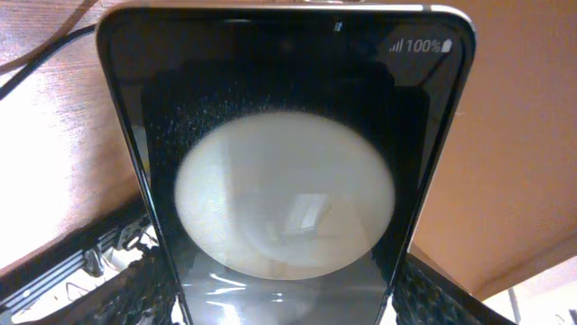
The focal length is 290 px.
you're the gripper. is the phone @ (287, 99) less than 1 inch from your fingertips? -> no
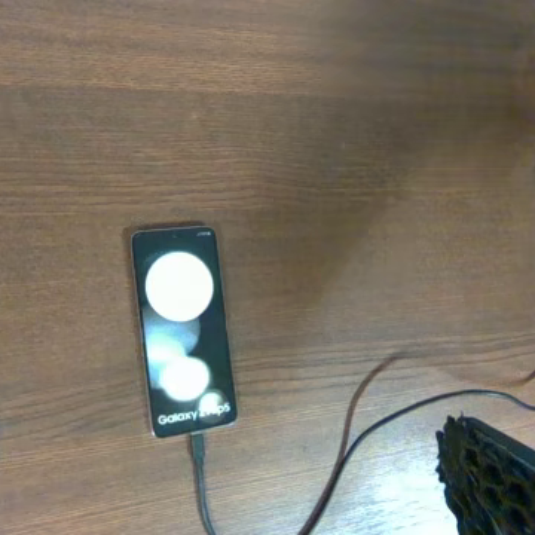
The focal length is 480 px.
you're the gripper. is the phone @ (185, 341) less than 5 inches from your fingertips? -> no
